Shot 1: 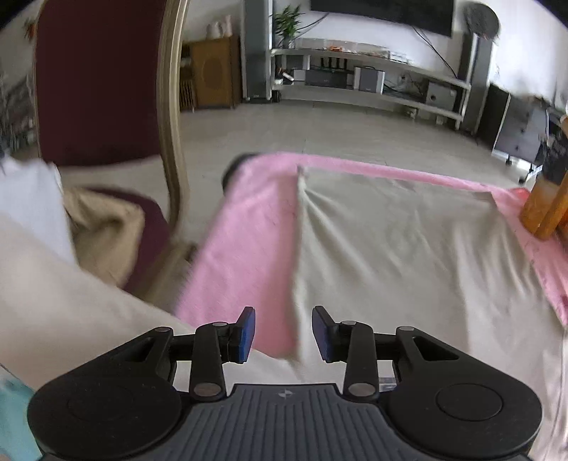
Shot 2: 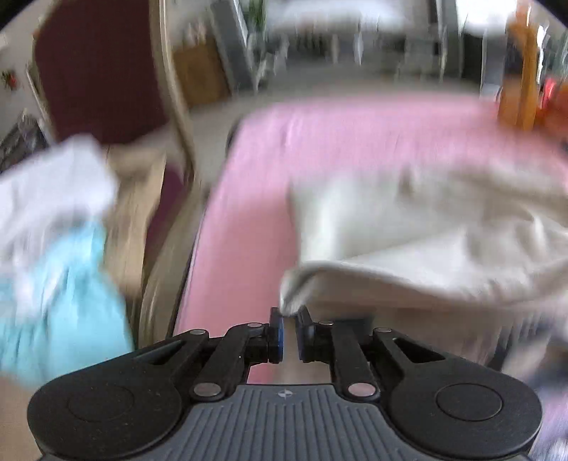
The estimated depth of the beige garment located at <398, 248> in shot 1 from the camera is 32.6 cm.
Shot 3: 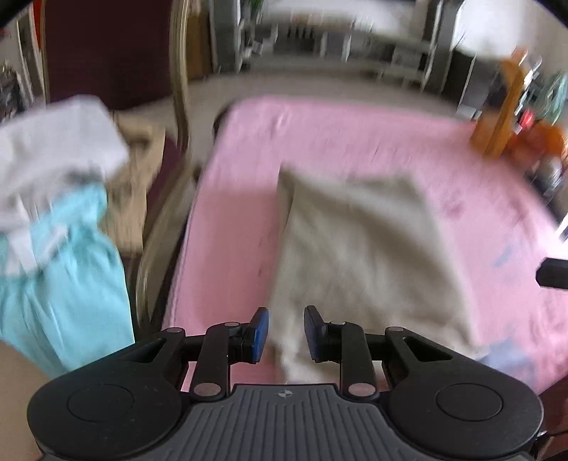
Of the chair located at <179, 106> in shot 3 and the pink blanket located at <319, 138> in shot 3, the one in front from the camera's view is the chair.
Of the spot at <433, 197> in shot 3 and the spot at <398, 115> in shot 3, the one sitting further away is the spot at <398, 115> in shot 3.
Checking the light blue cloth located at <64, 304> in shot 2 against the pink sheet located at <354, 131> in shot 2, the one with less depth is the light blue cloth.
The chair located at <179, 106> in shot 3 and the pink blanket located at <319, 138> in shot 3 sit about 25.8 cm from each other.
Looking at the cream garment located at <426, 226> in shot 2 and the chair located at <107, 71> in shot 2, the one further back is the chair.
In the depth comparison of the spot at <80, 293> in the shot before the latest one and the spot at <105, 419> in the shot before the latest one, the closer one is the spot at <105, 419> in the shot before the latest one.
